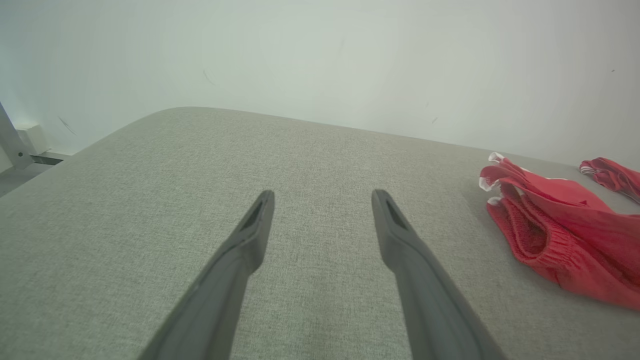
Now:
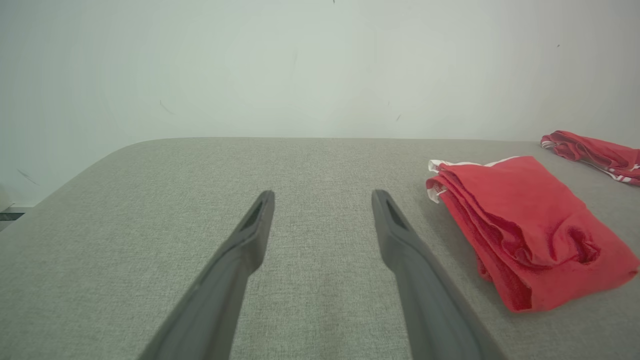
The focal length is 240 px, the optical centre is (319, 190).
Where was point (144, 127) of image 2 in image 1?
[184, 94]
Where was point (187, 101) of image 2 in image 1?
[229, 73]
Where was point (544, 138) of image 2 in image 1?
[584, 163]
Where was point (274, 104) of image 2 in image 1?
[314, 89]
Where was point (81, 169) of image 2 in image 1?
[118, 126]
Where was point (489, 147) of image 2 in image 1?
[528, 163]
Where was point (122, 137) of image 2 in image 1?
[161, 100]
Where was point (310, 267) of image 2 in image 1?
[346, 248]
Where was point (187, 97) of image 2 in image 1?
[230, 69]
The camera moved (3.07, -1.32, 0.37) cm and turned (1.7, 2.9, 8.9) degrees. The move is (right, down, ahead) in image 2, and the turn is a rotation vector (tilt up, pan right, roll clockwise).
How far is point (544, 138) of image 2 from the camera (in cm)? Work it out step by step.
Same point in image 1: (584, 163)
Lens distortion: too large to triangulate
Depth by eye ≈ 49.8 cm
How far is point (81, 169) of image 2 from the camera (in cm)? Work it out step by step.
Same point in image 1: (118, 126)
Lens distortion: too large to triangulate
Depth by eye ≈ 63.3 cm
